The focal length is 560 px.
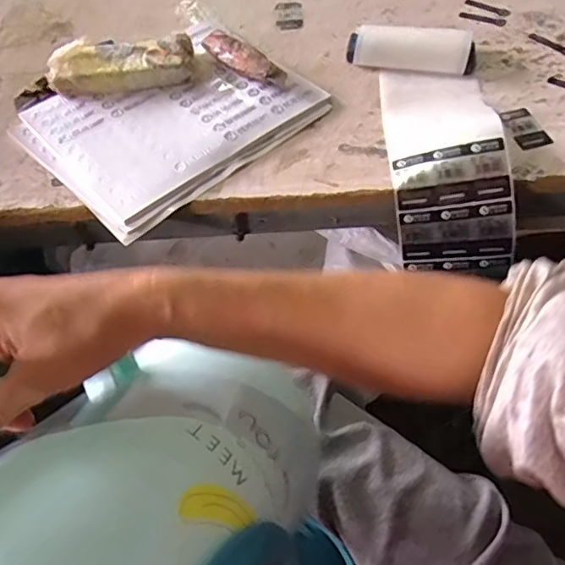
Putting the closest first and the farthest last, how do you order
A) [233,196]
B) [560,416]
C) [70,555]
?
[70,555]
[560,416]
[233,196]

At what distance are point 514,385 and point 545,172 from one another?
0.33 m

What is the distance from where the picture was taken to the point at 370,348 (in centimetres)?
28.2

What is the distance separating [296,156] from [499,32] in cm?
31.1

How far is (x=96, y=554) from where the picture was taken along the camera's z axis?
19.4 cm

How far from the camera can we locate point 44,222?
508 millimetres

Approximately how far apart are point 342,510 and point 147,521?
0.810ft

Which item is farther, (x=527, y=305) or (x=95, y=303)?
(x=527, y=305)

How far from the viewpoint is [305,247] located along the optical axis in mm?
747

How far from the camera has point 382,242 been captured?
595 millimetres

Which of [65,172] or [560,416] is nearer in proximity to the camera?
[560,416]

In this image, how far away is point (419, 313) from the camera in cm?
28.1

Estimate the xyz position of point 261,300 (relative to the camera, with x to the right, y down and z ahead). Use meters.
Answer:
(-0.010, 0.009, 0.273)

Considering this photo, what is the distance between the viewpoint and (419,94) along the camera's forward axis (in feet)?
1.90

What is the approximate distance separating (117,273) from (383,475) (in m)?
0.28

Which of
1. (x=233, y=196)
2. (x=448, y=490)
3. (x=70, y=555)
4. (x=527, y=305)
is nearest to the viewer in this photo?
(x=70, y=555)

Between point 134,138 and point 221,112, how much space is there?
0.09 m

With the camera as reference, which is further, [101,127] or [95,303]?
[101,127]

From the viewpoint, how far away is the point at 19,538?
187mm

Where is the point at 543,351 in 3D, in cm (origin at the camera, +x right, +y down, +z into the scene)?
(11.2, 3.0, 24.0)

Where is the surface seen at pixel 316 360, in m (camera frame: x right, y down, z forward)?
(0.018, 0.040, 0.287)

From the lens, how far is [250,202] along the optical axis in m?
0.50

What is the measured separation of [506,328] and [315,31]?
0.50m
